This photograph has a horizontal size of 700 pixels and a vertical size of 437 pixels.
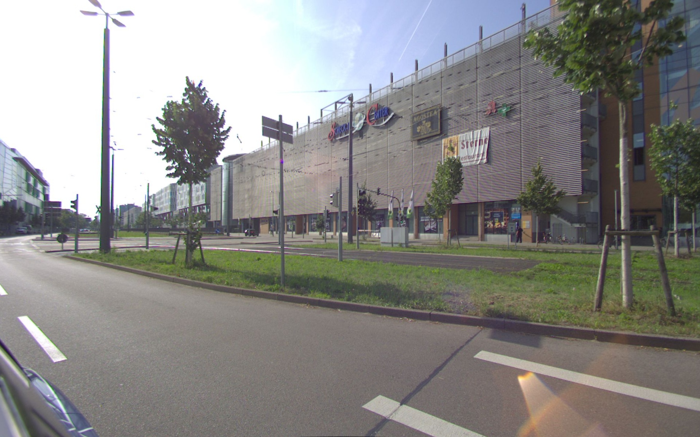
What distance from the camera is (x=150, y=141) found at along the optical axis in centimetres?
1180

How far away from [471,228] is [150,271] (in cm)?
4256

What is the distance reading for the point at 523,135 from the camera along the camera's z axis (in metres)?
38.7

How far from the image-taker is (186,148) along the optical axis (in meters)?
11.8

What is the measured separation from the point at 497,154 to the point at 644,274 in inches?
1299

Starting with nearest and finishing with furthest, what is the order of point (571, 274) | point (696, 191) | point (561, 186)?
point (571, 274)
point (696, 191)
point (561, 186)

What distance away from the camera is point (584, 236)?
121ft

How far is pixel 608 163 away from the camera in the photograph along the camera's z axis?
37.4 metres

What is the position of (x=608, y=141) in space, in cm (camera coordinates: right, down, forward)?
(2716, -760, 3743)

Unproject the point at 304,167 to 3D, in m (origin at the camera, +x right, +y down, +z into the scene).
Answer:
(-8.68, -10.42, 78.57)

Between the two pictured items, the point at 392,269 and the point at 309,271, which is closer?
the point at 309,271

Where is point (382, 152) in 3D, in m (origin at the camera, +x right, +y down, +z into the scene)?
(7.11, -11.74, 67.45)

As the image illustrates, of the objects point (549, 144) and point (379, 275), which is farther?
point (549, 144)

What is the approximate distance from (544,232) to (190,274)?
36.6 metres

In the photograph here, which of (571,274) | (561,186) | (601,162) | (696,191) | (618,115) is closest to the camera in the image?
(618,115)

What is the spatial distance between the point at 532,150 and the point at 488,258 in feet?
84.6

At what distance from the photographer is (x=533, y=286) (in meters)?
8.35

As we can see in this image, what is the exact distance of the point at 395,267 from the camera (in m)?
12.5

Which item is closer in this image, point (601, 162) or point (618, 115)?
point (618, 115)

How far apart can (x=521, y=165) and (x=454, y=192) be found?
19.7 meters

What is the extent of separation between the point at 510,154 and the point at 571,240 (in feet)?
35.3

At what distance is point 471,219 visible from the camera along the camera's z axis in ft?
154

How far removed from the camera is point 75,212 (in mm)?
21899
